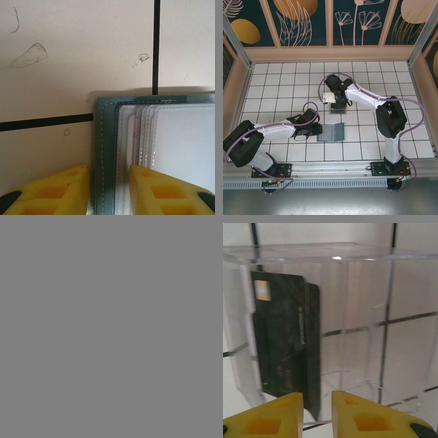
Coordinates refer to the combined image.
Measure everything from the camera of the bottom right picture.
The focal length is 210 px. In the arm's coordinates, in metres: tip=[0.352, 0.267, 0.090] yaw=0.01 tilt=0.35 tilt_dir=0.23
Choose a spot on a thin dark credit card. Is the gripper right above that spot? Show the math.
Thin dark credit card: pixel (283, 343)
Spot straight below the gripper: (299, 367)
Gap right in the image ≈ -0.007 m
Gap up in the image ≈ 0.012 m
Image right, in the arm's axes = (cos(yaw), sin(yaw)) = (cos(0.01), sin(0.01)) = (1.000, 0.010)
Image up, in the arm's axes = (-sin(yaw), cos(yaw)) = (-0.010, 1.000)
Move = gap right × image right + gap up × image up = -0.007 × (1.000, 0.010) + 0.012 × (-0.010, 1.000) = (-0.007, 0.012) m
New position = tip + move = (0.352, 0.267) + (-0.007, 0.012) = (0.345, 0.279) m
Distance to move = √((-0.007)² + 0.012²) = 0.014 m
Lined up (within 0.02 m)? 0.014 < 0.02, so yes
